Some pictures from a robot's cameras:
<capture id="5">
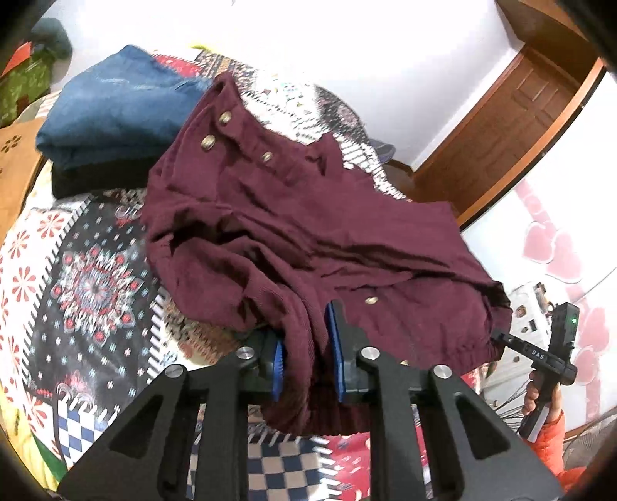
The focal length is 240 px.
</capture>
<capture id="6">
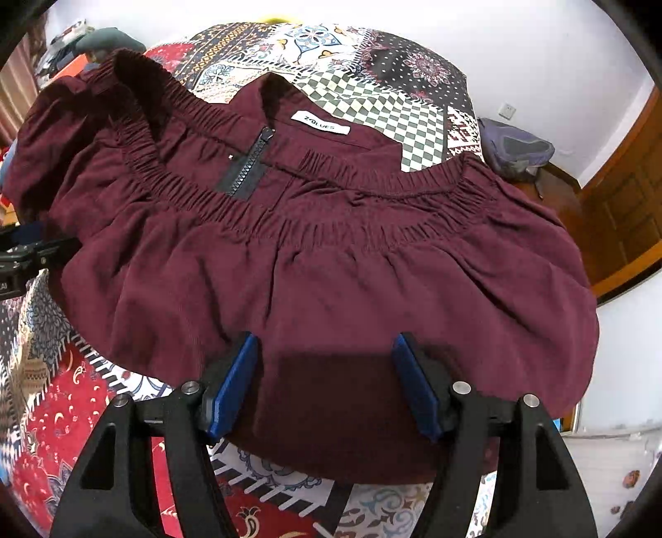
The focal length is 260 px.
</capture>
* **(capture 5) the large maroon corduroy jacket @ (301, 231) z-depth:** 29 cm
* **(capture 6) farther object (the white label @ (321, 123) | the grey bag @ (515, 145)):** the grey bag
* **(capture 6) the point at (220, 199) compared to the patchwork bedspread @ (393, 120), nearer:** the point at (220, 199)
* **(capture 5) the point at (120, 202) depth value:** 22 cm
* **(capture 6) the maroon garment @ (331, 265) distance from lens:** 15 cm
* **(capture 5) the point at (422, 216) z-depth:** 43 cm
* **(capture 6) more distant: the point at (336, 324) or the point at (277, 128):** the point at (277, 128)
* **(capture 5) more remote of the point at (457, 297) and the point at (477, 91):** the point at (477, 91)
